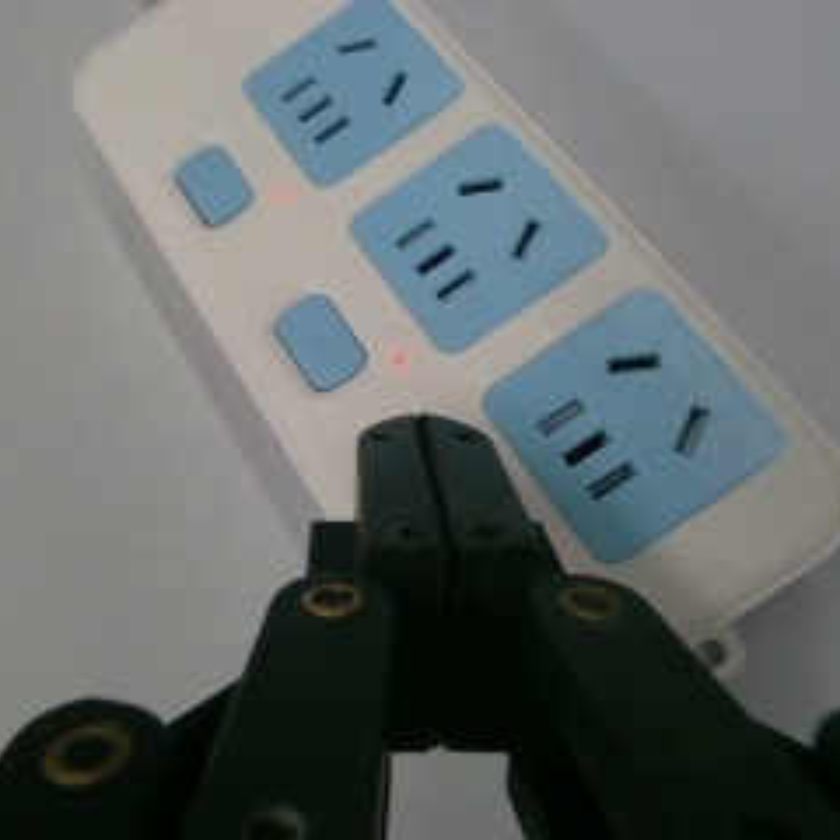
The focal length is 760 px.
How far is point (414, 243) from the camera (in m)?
0.137
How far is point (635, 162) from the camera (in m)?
0.161
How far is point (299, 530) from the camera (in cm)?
15.7
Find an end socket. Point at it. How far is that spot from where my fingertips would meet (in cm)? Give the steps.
Where the fingertips would meet: pixel (398, 463), depth ≈ 11.2 cm
End socket: pixel (628, 421), depth ≈ 11.9 cm
Ahead = object depth - fingertip depth = 11.9 - 11.2 = 0.7 cm
Right of the fingertips ≈ 3.6 cm
Down from the fingertips ≈ -0.6 cm
Total distance = √(ahead² + right² + down²) = √(0.7² + 3.6² + (-0.6)²) = 3.7 cm
